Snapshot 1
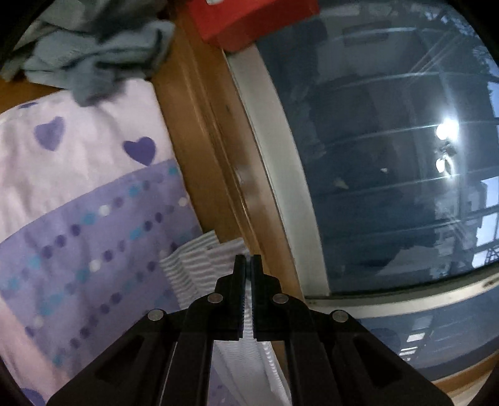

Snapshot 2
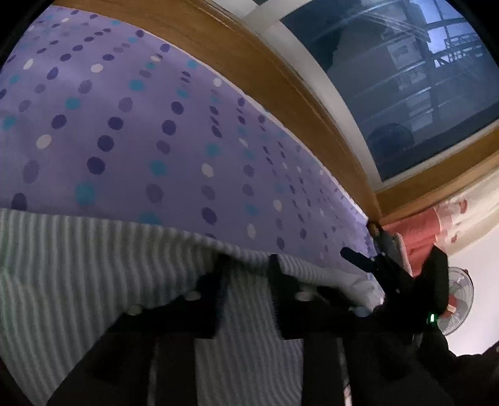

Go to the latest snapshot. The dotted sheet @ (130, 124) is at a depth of 0.115 m.
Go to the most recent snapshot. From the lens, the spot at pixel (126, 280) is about 0.076 m away.
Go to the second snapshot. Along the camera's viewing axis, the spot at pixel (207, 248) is 0.113 m out.
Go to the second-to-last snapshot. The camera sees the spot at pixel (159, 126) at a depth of 0.220 m.
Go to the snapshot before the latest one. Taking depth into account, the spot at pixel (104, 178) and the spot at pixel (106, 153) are 0.029 m apart.
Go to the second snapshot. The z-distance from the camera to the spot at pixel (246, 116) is 0.241 m.
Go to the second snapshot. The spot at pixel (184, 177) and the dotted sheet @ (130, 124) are 0.062 m apart.
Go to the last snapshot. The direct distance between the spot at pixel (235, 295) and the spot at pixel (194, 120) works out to 0.158 m.
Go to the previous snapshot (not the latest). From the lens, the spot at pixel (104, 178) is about 0.156 m away.
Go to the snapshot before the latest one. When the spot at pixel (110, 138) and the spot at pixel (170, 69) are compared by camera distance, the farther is the spot at pixel (170, 69).
